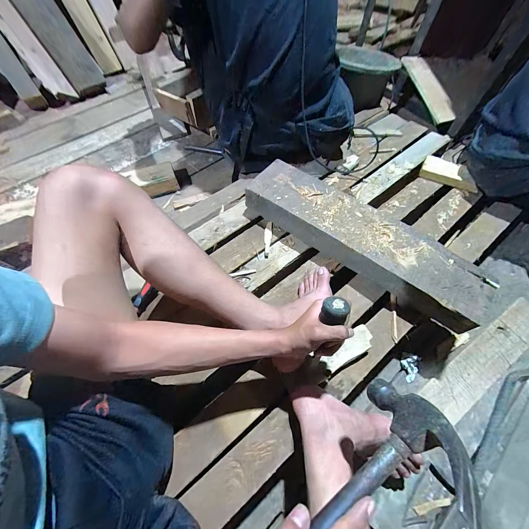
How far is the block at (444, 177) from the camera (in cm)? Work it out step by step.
Edge pixels: (419, 170), (477, 189)
Physical span ≈ 18.5 cm
Span in pixels = √((477 − 419)² + (189 − 170)²) = 61 px
Focal length ≈ 250 px
Depth = focal length × physical span ÷ span in pixels = 250 × 18.5 ÷ 61 = 75.8 cm
